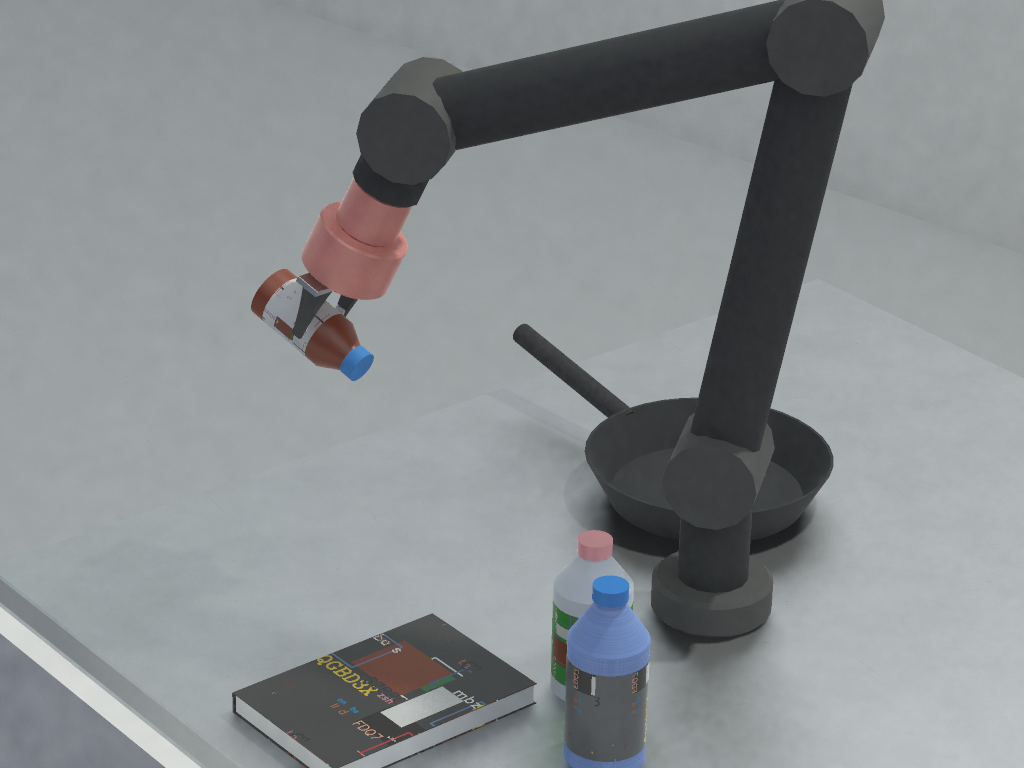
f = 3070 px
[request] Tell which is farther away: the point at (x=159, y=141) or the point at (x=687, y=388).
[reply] the point at (x=159, y=141)
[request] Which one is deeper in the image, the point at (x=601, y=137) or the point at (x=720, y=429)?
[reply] the point at (x=601, y=137)
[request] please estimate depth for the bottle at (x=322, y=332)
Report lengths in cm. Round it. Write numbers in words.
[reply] two hundred seventy-three centimetres
